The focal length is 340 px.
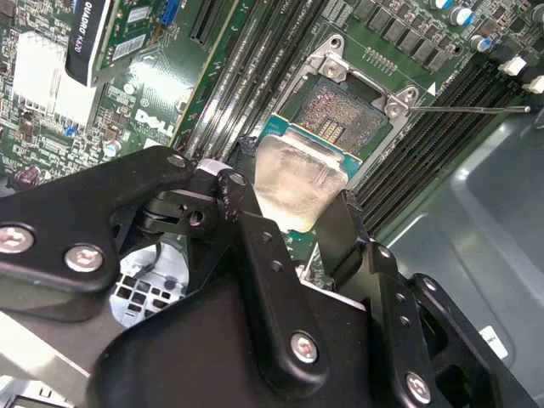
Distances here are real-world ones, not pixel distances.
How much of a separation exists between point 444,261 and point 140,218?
0.187 m

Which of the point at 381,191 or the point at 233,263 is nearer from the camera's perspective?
the point at 233,263

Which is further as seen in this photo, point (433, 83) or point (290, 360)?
point (433, 83)

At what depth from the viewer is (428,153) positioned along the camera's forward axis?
0.223m

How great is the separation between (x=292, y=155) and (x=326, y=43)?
0.287 feet

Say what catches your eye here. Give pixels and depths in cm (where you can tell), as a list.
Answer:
- cpu (293, 170): 14.3 cm
- thin wire locking lever (467, 109)

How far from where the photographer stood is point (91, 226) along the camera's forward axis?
0.066m

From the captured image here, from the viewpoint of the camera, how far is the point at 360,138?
217 millimetres

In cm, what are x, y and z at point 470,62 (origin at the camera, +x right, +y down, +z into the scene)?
(11.5, -8.0, 19.1)

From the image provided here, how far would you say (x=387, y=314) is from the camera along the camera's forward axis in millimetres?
84

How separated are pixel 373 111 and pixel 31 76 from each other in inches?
7.91

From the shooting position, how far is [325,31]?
184 mm

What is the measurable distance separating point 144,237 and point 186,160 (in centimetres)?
2.8

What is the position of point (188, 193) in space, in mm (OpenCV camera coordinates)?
(-25, -3, 103)

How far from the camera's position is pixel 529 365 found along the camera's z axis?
0.475 ft

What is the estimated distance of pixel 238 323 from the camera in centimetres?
6.8

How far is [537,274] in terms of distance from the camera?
15.9 cm

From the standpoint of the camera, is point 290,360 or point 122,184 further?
point 122,184
